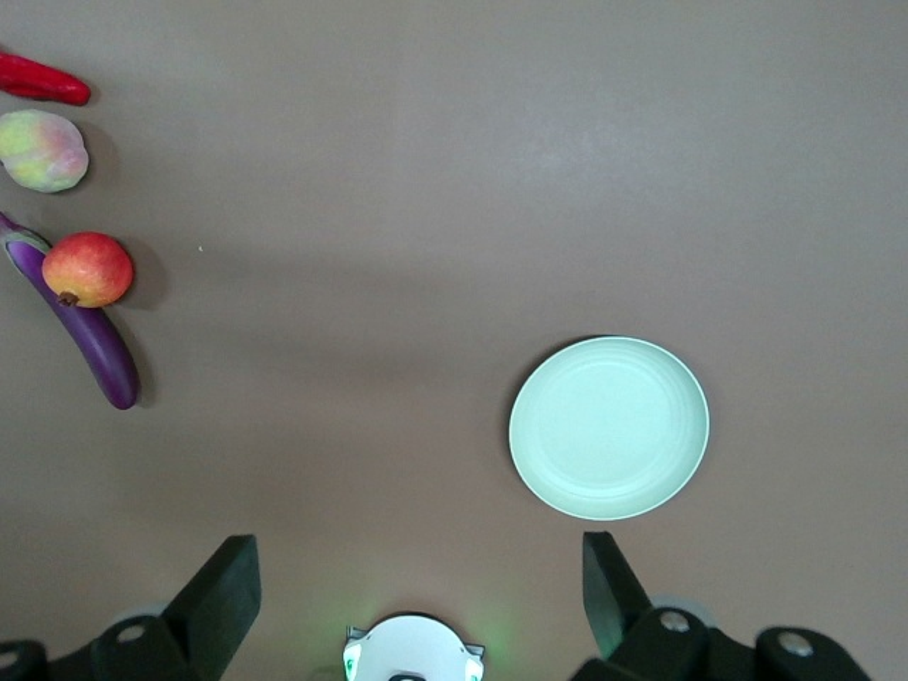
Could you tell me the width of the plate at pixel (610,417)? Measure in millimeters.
225 millimeters
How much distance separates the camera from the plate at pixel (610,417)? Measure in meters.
0.634 meters
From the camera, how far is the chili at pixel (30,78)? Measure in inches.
21.5 inches
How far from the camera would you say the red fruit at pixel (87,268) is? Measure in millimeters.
563 millimeters
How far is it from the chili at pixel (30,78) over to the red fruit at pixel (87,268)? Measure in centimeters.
19.4 centimeters
